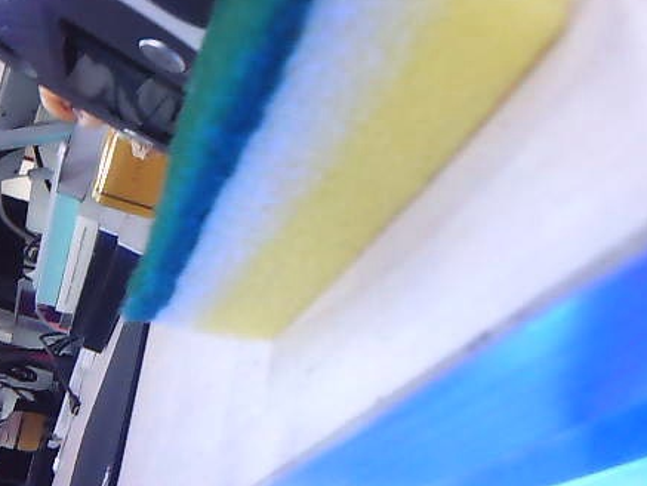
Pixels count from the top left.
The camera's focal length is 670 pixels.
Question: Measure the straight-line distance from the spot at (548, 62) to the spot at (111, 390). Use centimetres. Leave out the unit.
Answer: 50.9

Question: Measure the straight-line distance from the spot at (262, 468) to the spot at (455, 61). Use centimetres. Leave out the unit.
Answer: 8.7

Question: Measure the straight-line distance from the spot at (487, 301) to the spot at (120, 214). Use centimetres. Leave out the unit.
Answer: 60.5

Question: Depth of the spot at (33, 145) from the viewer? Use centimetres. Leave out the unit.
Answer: 80.8

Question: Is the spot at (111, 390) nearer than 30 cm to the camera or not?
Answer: no

